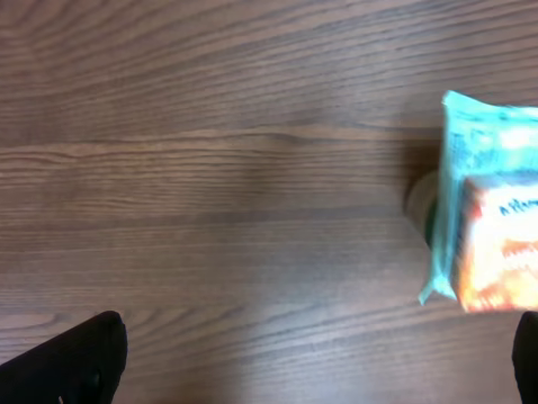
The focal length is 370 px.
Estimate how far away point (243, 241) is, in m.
0.333
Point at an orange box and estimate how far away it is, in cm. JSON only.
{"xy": [519, 215], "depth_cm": 18.7}
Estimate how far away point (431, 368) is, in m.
0.359
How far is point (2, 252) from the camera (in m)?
0.340
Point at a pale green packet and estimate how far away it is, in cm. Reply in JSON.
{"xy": [501, 140], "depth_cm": 20.1}
